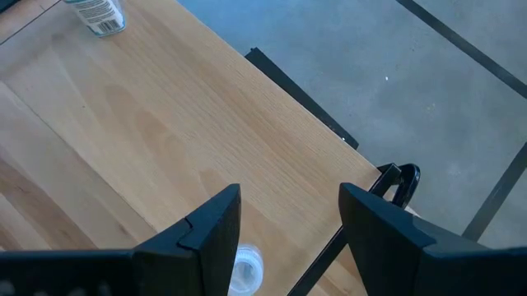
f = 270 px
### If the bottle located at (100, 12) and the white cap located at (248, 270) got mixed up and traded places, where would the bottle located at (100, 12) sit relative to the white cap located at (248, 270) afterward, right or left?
Right.

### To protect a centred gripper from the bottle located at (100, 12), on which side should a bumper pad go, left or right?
Left.

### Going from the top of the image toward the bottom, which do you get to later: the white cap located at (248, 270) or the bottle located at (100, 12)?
The white cap.

